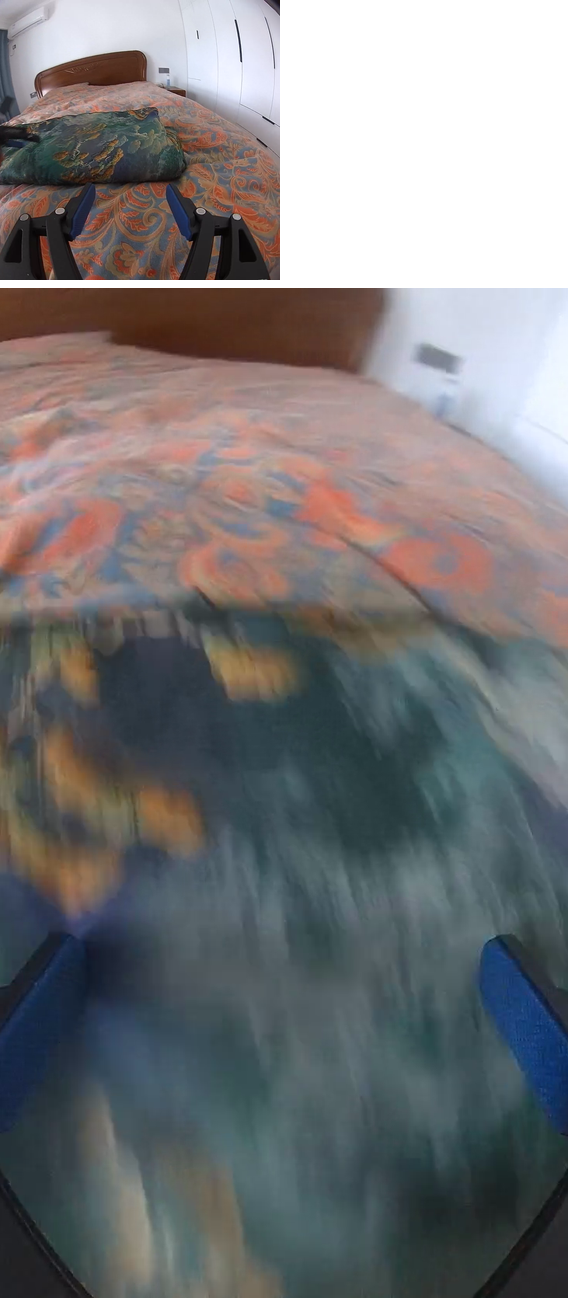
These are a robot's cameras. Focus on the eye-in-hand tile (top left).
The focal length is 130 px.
the small nightstand seen at column 177, row 90 depth (from camera) (millimetres) ... 1893
the wooden headboard seen at column 91, row 71 depth (from camera) (millimetres) ... 1752
the point at column 80, row 110 depth (from camera) (millimetres) ... 654
the point at column 122, row 125 depth (from camera) (millimetres) ... 324
the point at column 90, row 112 depth (from camera) (millimetres) ... 625
